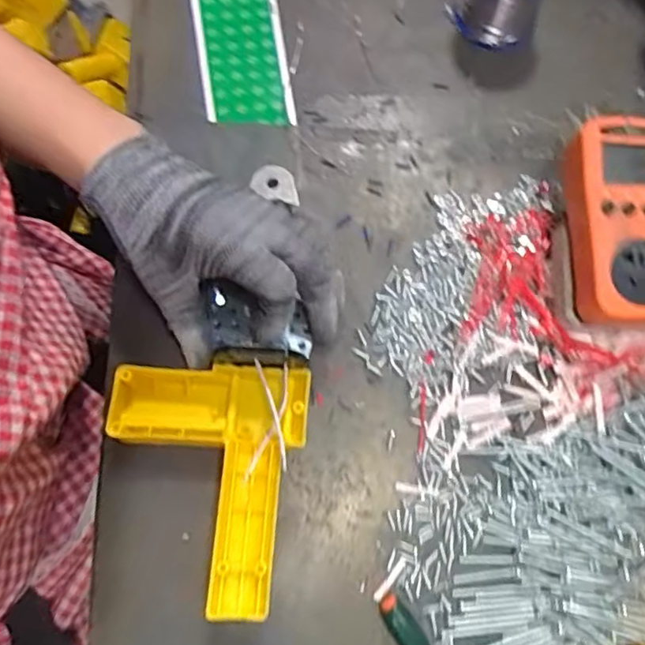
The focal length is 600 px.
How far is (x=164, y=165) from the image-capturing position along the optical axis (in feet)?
1.180

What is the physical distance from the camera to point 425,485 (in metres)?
0.384

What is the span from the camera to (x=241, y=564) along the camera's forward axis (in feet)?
1.139

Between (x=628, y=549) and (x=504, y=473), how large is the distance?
0.090 metres

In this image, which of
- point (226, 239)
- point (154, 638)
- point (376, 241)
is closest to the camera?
point (226, 239)

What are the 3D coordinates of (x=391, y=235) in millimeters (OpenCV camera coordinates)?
(51, -62, 431)

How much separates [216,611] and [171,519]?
0.250 ft

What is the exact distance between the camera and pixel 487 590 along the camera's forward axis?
14.47 inches

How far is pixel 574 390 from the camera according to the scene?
39.0 cm

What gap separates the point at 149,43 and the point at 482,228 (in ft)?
0.925

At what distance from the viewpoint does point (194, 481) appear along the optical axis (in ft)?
1.280

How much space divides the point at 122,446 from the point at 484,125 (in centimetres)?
34.5

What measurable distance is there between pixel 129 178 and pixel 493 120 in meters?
0.271

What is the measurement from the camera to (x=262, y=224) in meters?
0.347

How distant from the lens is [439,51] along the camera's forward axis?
0.475 metres

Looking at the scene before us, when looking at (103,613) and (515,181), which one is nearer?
(103,613)

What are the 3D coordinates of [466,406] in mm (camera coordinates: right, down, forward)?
(98, 57, 396)

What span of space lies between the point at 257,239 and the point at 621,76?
34.2 cm

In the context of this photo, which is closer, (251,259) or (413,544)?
(251,259)

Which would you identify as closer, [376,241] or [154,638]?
[154,638]

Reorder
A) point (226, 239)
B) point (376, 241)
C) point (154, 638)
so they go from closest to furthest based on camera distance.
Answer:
1. point (226, 239)
2. point (154, 638)
3. point (376, 241)

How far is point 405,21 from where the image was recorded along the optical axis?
0.478 meters

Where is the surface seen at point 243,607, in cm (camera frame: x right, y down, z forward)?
(-4.2, 15.9, 33.4)
